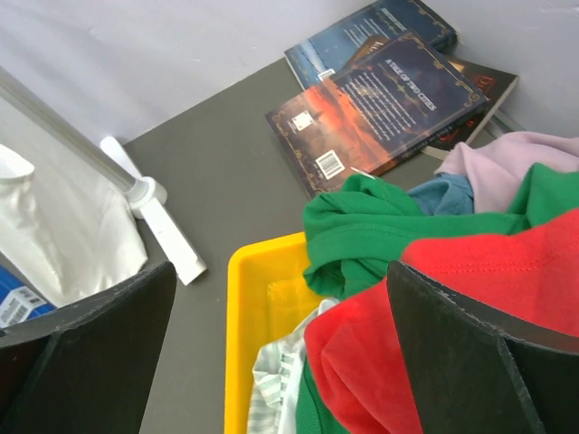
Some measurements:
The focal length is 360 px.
**Question:** Hey, can you tell whether the red fabric seen at column 523, row 273 is left or right of the gripper in this picture?
**Answer:** Right

**Question:** Looking at this image, if the gripper moves 180 millimetres forward, will the fingertips travel beyond the cloth seen at column 447, row 194?
**Answer:** Yep

**Question:** Is the cloth seen at column 447, row 194 situated to the left of the gripper?
**Answer:** Nope

**Question:** Seen from the camera, does the cloth seen at column 447, row 194 appear farther or closer than the red fabric seen at column 523, row 273?
**Answer:** Farther

**Question:** Judging by the image, which way, down or up, should the cloth seen at column 447, row 194 go to reach the red fabric seen at column 523, row 273?
**Answer:** Down

